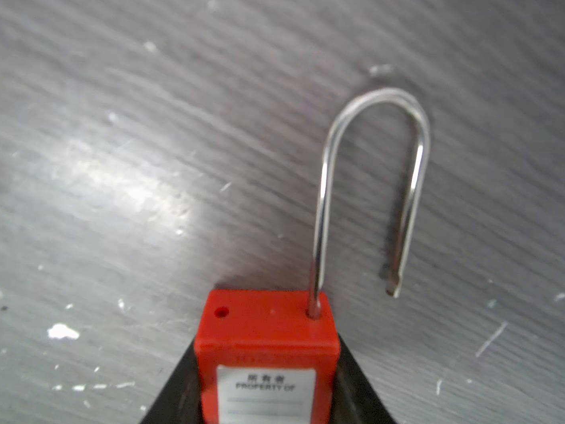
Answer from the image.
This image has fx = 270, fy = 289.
Operator: Determine which of the shackle and the lock is farther from the gripper's fingertips and name it.
Robot: the shackle
Operator: From the camera's view, does the shackle sit to the right or to the left of the white label?
Robot: right
Operator: On the screen, to get to the white label, which vertical direction does the shackle need to take?
Robot: down
